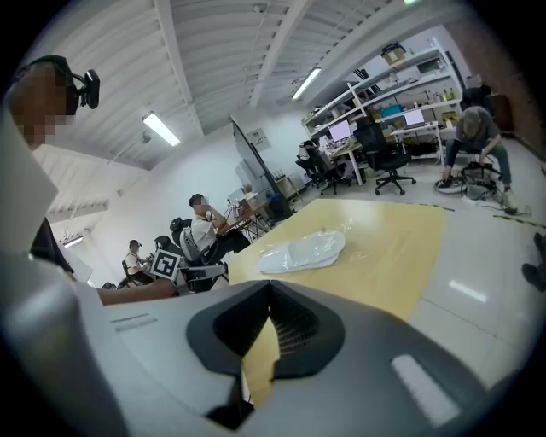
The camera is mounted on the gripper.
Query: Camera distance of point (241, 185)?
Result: Point (241, 185) is at a depth of 3.23 m.
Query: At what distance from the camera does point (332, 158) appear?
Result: Along the camera's viewing axis, point (332, 158) is 2.24 m out.
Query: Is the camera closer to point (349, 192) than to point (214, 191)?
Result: yes
